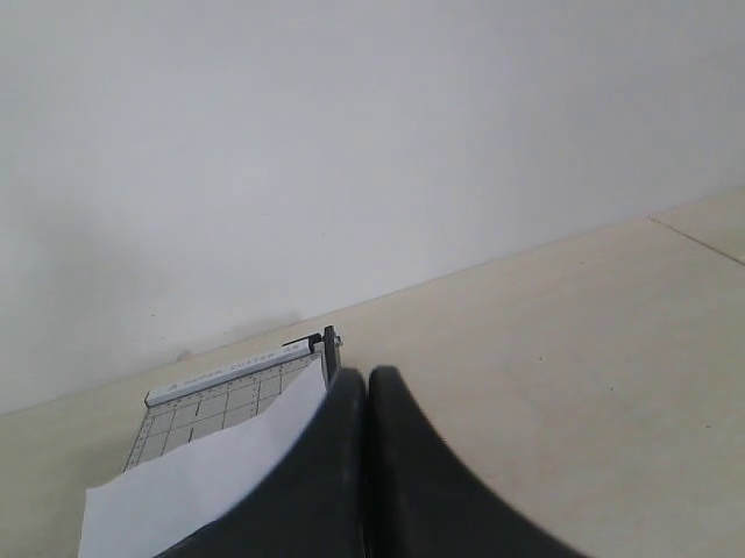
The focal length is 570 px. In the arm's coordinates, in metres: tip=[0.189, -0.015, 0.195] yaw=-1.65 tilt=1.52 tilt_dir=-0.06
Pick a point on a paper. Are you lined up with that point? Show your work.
Paper: at (169, 496)
Spot straight below the gripper: below the image
Gap right in the image ~ -0.207 m
Gap up in the image ~ 0.221 m
Image right, in the arm's axes = (cos(yaw), sin(yaw)) = (cos(-1.65), sin(-1.65)) = (-0.079, -0.997)
Image up, in the arm's axes = (-sin(yaw), cos(yaw)) = (0.997, -0.079)
Move = gap right * image right + gap up * image up = -0.207 * (-0.079, -0.997) + 0.221 * (0.997, -0.079) = (0.237, 0.189) m
Target = tip + move = (0.189, -0.015) + (0.237, 0.189) = (0.426, 0.174) m
Distance to move = sqrt(0.237**2 + 0.189**2) = 0.303 m
Lined up (within 0.02 m)? 0.303 >= 0.02, so no
